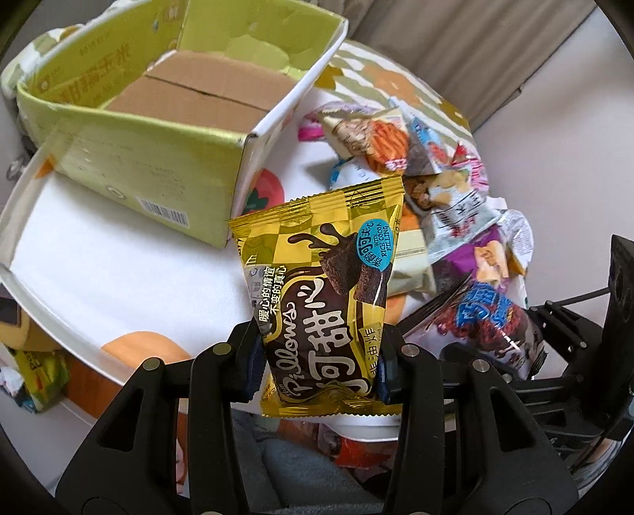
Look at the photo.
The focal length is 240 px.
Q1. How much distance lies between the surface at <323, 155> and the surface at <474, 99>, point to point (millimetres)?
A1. approx. 1335 millimetres

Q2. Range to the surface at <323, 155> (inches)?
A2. approx. 10.5 inches

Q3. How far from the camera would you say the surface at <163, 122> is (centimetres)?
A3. approx. 8.1 centimetres

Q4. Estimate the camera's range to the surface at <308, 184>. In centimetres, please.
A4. approx. 24.5 centimetres

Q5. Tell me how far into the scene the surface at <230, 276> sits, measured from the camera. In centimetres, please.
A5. approx. 18.5 centimetres

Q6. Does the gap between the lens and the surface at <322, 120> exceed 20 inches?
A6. no

